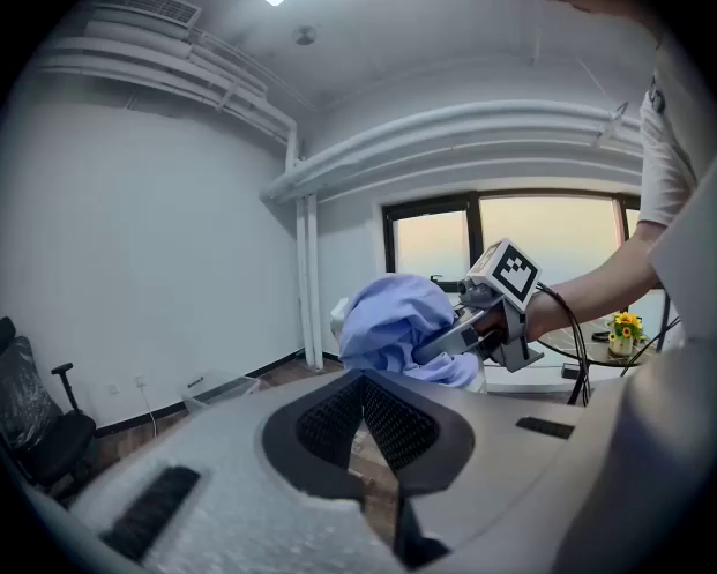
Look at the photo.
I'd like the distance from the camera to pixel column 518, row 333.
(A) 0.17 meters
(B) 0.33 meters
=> A
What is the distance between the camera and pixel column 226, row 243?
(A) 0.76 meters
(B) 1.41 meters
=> B
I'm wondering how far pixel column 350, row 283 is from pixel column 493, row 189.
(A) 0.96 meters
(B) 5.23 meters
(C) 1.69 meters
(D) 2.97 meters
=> C
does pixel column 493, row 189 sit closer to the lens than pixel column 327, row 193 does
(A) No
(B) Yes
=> B
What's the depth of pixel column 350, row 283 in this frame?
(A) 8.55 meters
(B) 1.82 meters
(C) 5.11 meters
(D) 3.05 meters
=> B
